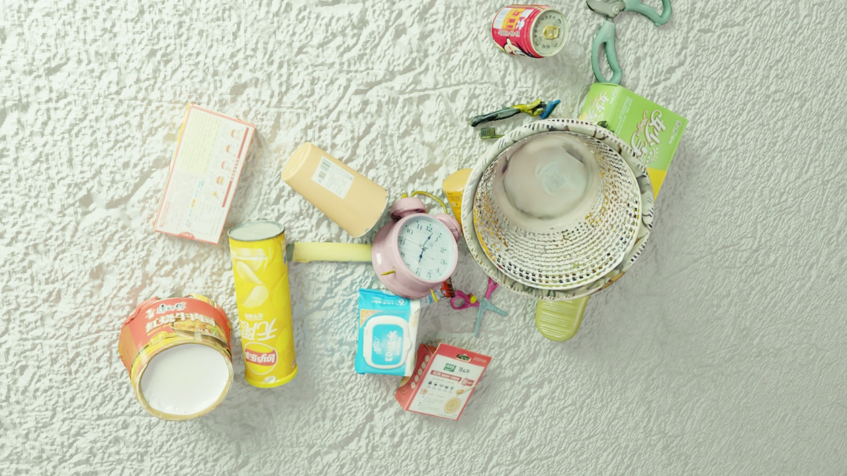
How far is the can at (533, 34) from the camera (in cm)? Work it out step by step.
Edge pixels: (491, 31), (568, 31)
True span parallel to the image plane ≈ 10.2 cm
Span in pixels = 568 - 491 = 77 px
Focal length ≈ 610 px
Depth = focal length × true span / span in pixels = 610 × 10.2 / 77 = 80.8 cm
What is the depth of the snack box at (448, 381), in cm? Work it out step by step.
Edge pixels: (457, 347), (422, 414)
True span parallel to the image plane ≈ 12.3 cm
Span in pixels = √((457 - 422)² + (414 - 347)²) = 76 px
Depth = focal length × true span / span in pixels = 610 × 12.3 / 76 = 98.7 cm
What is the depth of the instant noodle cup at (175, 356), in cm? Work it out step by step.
Edge pixels: (177, 296), (176, 420)
True span parallel to the image plane ≈ 15.3 cm
Span in pixels = √((177 - 176)² + (420 - 296)²) = 124 px
Depth = focal length × true span / span in pixels = 610 × 15.3 / 124 = 75.3 cm
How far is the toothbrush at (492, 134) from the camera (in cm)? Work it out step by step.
Edge pixels: (480, 133), (608, 126)
True span parallel to the image plane ≈ 18.6 cm
Span in pixels = √((608 - 480)² + (133 - 126)²) = 128 px
Depth = focal length × true span / span in pixels = 610 × 18.6 / 128 = 88.6 cm
